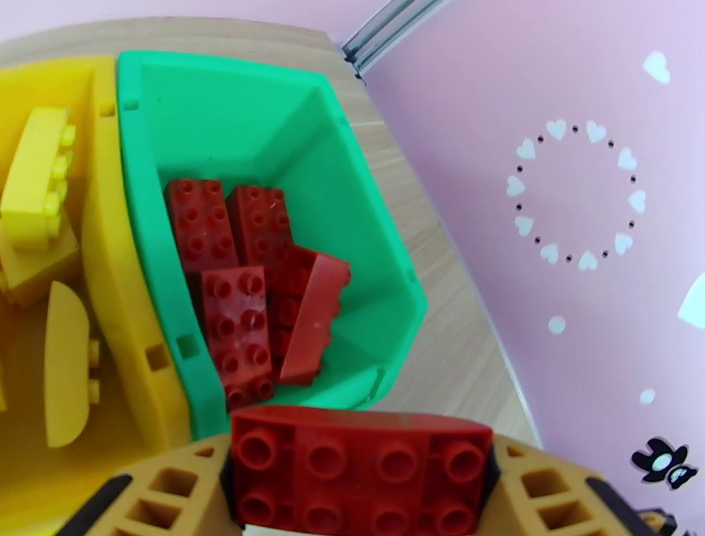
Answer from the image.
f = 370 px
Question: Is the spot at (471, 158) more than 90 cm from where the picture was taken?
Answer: no

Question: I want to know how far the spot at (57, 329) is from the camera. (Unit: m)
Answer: 0.102 m

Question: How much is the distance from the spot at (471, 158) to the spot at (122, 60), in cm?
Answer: 38.4 cm

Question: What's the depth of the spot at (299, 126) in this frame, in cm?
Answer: 19.9 cm

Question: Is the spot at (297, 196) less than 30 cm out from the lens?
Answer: yes

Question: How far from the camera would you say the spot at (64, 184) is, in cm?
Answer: 9.8 cm

